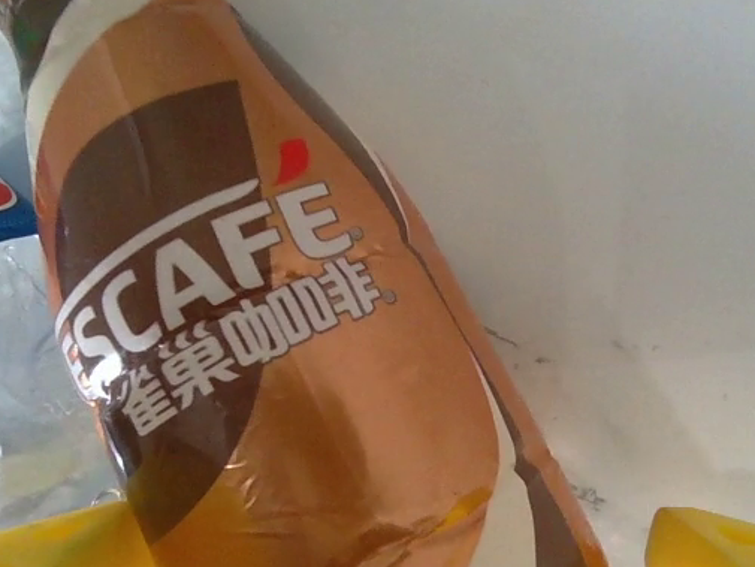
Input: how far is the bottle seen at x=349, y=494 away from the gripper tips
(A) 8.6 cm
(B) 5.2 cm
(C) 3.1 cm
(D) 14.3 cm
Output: C
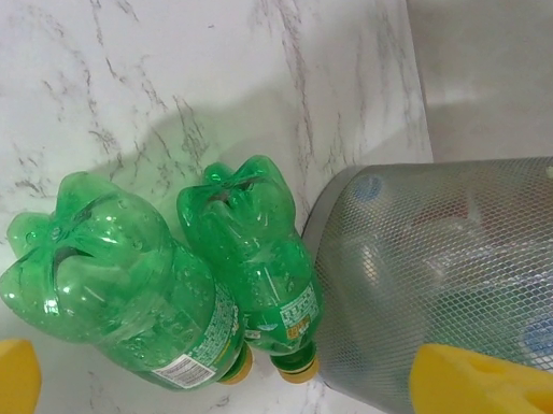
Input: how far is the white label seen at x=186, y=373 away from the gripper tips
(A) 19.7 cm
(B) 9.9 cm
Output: B
